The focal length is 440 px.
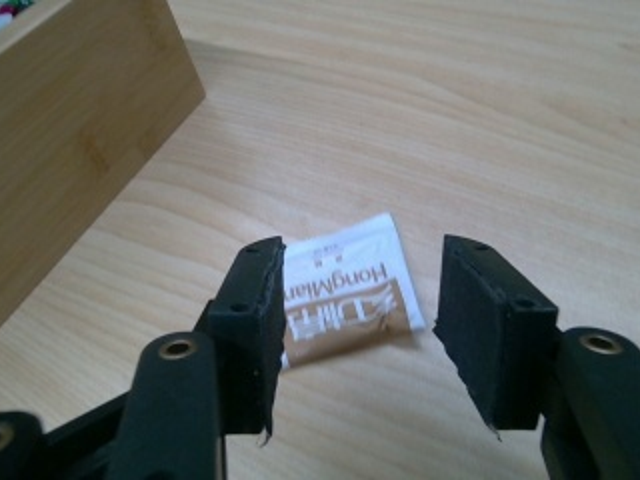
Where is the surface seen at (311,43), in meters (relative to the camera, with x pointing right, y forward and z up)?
(-0.005, 0.251, 0.114)

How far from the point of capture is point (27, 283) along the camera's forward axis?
0.176 metres

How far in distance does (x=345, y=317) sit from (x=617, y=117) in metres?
0.154

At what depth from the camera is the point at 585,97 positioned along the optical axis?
19.9 centimetres

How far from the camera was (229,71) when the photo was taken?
0.809 feet

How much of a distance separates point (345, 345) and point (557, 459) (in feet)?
0.280

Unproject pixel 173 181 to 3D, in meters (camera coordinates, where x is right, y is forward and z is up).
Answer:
(-0.069, 0.204, 0.028)

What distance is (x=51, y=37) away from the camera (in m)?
0.154

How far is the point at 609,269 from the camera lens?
0.152 meters

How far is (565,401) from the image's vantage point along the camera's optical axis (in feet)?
0.213

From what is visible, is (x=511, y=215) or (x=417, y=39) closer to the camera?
(x=511, y=215)

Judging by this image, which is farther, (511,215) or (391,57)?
(391,57)

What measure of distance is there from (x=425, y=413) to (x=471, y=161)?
10.8 cm

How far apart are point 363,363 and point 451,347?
0.188 ft

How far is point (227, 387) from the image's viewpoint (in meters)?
0.073

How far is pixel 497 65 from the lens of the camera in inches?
8.64

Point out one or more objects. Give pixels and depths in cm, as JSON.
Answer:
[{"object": "packet", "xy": [349, 301], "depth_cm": 15.2}]

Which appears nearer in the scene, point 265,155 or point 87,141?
point 87,141
